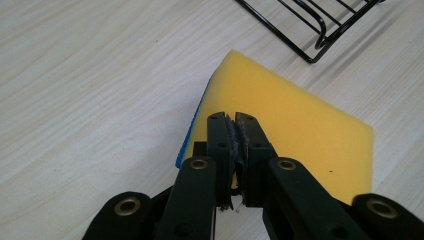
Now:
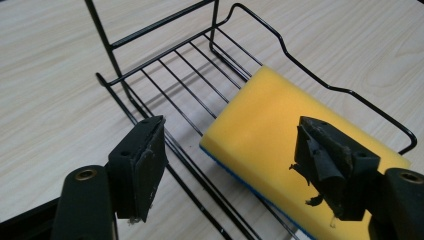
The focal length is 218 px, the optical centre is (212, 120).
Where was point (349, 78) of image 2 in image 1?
out of view
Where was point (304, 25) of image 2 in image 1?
out of view
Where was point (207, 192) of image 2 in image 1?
[246, 10]
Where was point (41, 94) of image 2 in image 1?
out of view
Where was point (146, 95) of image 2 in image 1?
out of view
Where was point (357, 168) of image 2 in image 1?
on the gripper
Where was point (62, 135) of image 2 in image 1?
out of view
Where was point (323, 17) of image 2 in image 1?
out of view
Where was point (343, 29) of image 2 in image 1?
out of view
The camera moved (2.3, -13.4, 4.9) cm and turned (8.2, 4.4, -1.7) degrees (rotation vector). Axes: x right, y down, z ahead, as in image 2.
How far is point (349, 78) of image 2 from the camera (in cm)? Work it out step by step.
Match in image 1: out of view, so can't triangulate
Estimated depth ≈ 24.7 cm
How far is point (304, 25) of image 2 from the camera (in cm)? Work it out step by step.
Match in image 1: out of view, so can't triangulate
Estimated depth ≈ 28.0 cm
